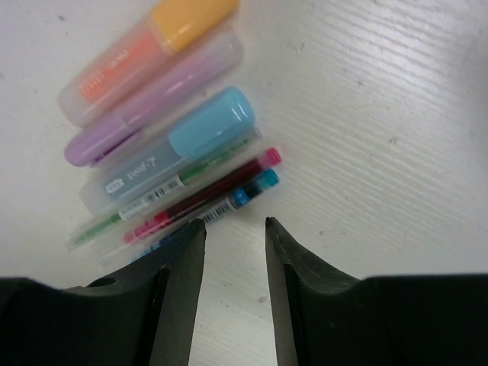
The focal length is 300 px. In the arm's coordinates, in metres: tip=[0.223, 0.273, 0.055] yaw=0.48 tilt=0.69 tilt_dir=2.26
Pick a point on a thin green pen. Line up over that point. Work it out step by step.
Thin green pen: pixel (152, 194)
Spot straight below the gripper: (244, 208)
Gap right in the picture ~ -0.053 m
Gap up in the picture ~ 0.008 m
Picture right, in the arm's axes = (cos(yaw), sin(yaw)) = (cos(0.48), sin(0.48)) = (0.887, 0.462)
Picture up, in the arm's axes = (-sin(yaw), cos(yaw)) = (-0.462, 0.887)
Move = gap right * picture right + gap up * picture up = -0.053 * (0.887, 0.462) + 0.008 * (-0.462, 0.887) = (-0.051, -0.017) m
Target = tip + move = (0.223, 0.273) + (-0.051, -0.017) = (0.172, 0.256) m
Length of the move = sqrt((-0.051)**2 + (-0.017)**2) = 0.054 m
Lined up to begin with (within 0.02 m)? 0.054 >= 0.02, so no
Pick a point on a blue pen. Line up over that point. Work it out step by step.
Blue pen: pixel (248, 191)
Spot straight below the gripper: (244, 208)
Gap right in the picture ~ 0.003 m
Gap up in the picture ~ 0.012 m
Picture right, in the arm's axes = (cos(yaw), sin(yaw)) = (cos(0.48), sin(0.48)) = (0.887, 0.462)
Picture up, in the arm's axes = (-sin(yaw), cos(yaw)) = (-0.462, 0.887)
Move = gap right * picture right + gap up * picture up = 0.003 * (0.887, 0.462) + 0.012 * (-0.462, 0.887) = (-0.003, 0.012) m
Target = tip + move = (0.223, 0.273) + (-0.003, 0.012) = (0.220, 0.285) m
Length of the move = sqrt((-0.003)**2 + 0.012**2) = 0.012 m
Lined up to begin with (within 0.02 m)? 0.012 < 0.02, so yes
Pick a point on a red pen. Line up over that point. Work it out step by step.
Red pen: pixel (206, 191)
Spot straight below the gripper: (244, 208)
Gap right in the picture ~ -0.021 m
Gap up in the picture ~ 0.011 m
Picture right, in the arm's axes = (cos(yaw), sin(yaw)) = (cos(0.48), sin(0.48)) = (0.887, 0.462)
Picture up, in the arm's axes = (-sin(yaw), cos(yaw)) = (-0.462, 0.887)
Move = gap right * picture right + gap up * picture up = -0.021 * (0.887, 0.462) + 0.011 * (-0.462, 0.887) = (-0.024, 0.000) m
Target = tip + move = (0.223, 0.273) + (-0.024, 0.000) = (0.199, 0.273) m
Length of the move = sqrt((-0.024)**2 + 0.000**2) = 0.024 m
Lined up to begin with (within 0.02 m)? 0.024 >= 0.02, so no
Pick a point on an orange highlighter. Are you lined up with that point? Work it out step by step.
Orange highlighter: pixel (145, 49)
Spot straight below the gripper: (244, 208)
Gap right in the picture ~ -0.046 m
Gap up in the picture ~ 0.086 m
Picture right, in the arm's axes = (cos(yaw), sin(yaw)) = (cos(0.48), sin(0.48)) = (0.887, 0.462)
Picture up, in the arm's axes = (-sin(yaw), cos(yaw)) = (-0.462, 0.887)
Move = gap right * picture right + gap up * picture up = -0.046 * (0.887, 0.462) + 0.086 * (-0.462, 0.887) = (-0.081, 0.055) m
Target = tip + move = (0.223, 0.273) + (-0.081, 0.055) = (0.142, 0.328) m
Length of the move = sqrt((-0.081)**2 + 0.055**2) = 0.098 m
Lined up (within 0.02 m)? 0.098 >= 0.02, so no
